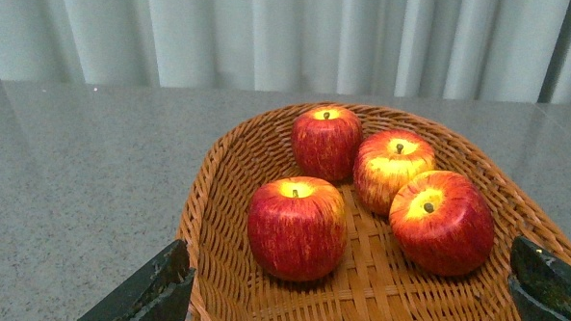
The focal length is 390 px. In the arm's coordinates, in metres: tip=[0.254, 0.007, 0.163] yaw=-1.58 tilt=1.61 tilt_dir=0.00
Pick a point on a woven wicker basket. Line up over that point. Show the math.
Woven wicker basket: pixel (221, 168)
Spot straight below the gripper: below the image
Gap right in the image ≈ -0.078 m
Gap up in the image ≈ 0.201 m
Image right, in the arm's axes = (cos(yaw), sin(yaw)) = (cos(-1.58), sin(-1.58)) = (-0.009, -1.000)
Image up, in the arm's axes = (-sin(yaw), cos(yaw)) = (1.000, -0.009)
Move = gap right × image right + gap up × image up = -0.078 × (-0.009, -1.000) + 0.201 × (1.000, -0.009) = (0.202, 0.076) m
Goal = tip + move = (0.254, 0.007) + (0.202, 0.076) = (0.456, 0.083) m
Length of the move = √(0.202² + 0.076²) = 0.216 m
Lined up before the move (within 0.02 m)? 0.216 ≥ 0.02, so no
